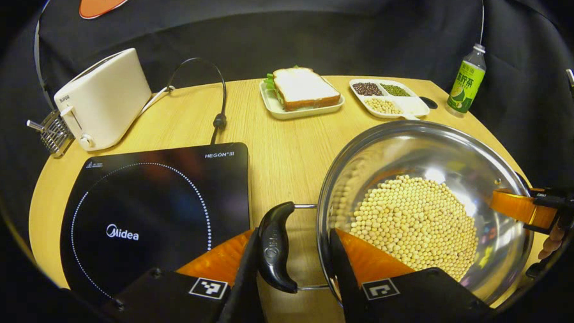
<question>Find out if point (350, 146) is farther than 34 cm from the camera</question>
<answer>No</answer>
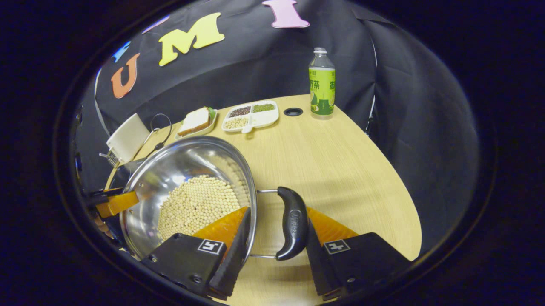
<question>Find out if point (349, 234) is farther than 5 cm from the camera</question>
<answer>Yes</answer>
